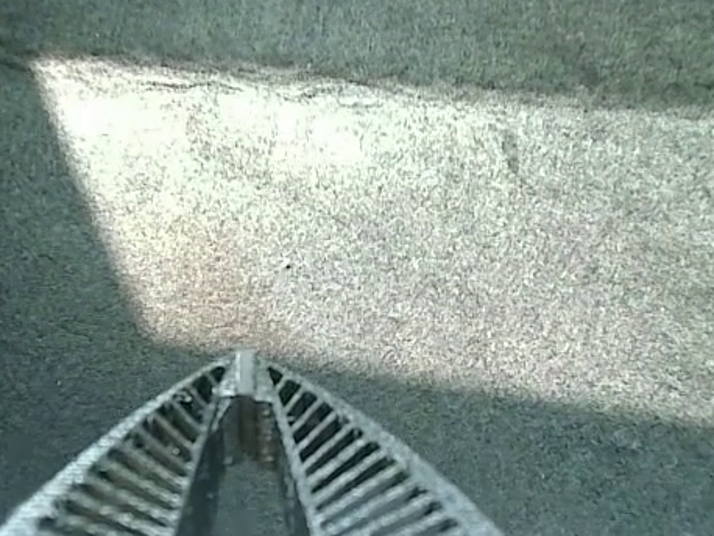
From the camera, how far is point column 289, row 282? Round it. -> Relative to the camera, point column 289, row 282 sits at a depth of 9 inches.
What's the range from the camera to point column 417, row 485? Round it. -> The distance from the camera to point column 417, row 485 is 4 inches.
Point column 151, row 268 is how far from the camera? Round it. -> Relative to the camera, point column 151, row 268 sits at a depth of 9 inches.
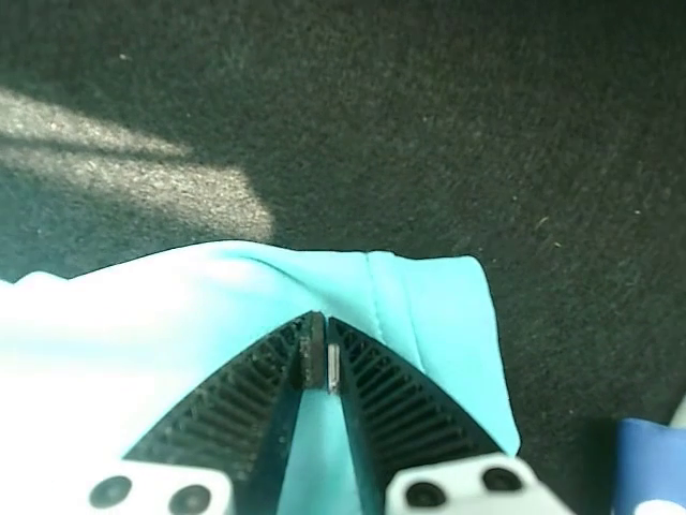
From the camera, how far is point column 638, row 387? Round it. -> Relative to the camera, point column 638, row 387 sits at a depth of 5 inches.
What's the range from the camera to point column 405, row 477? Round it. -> The distance from the camera to point column 405, row 477 is 3 inches.
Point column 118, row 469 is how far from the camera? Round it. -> Relative to the camera, point column 118, row 469 sits at a depth of 3 inches.
